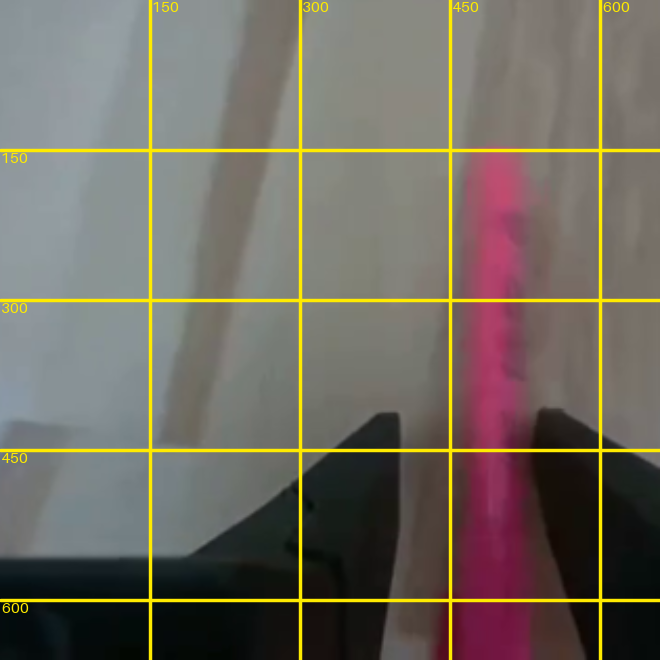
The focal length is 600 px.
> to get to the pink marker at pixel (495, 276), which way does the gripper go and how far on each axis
Should be 6 mm right, 24 mm up and 23 mm forward.
